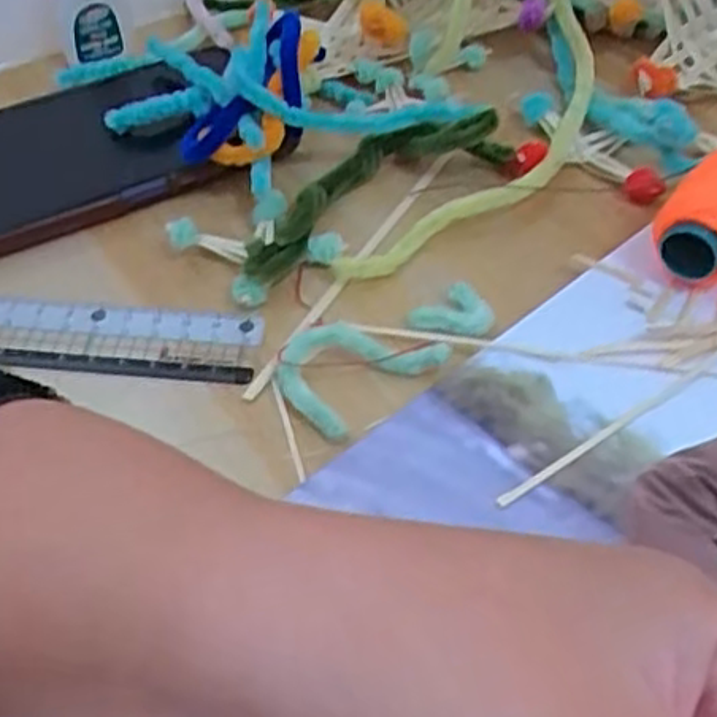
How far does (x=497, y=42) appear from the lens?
0.417 meters

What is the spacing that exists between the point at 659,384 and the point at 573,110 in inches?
5.58

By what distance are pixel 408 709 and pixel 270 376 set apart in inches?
6.10

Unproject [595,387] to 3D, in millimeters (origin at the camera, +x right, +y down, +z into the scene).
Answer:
(69, 8, 281)

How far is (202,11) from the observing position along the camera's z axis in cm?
43.5

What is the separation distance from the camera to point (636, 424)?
27.3 cm

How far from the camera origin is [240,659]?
158 millimetres

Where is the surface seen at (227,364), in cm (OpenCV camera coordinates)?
(-4.1, 0.2, 29.4)

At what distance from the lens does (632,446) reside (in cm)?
26.9

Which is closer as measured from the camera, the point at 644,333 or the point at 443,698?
the point at 443,698

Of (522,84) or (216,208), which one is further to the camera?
(522,84)

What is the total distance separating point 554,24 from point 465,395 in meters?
0.200

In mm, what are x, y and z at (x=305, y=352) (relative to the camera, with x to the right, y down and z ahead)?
(-16, -2, 291)

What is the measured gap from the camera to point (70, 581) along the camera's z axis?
6.58 inches

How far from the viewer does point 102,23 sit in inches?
15.62

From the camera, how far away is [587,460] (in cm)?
26.5

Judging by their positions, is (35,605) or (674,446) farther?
(674,446)

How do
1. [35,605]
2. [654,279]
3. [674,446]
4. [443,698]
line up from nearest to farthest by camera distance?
[443,698] < [35,605] < [674,446] < [654,279]

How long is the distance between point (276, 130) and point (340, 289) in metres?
0.068

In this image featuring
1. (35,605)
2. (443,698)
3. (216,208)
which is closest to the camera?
(443,698)

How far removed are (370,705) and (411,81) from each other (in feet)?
0.967

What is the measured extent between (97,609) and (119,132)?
23.8cm

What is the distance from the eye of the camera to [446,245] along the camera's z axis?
33.2 cm
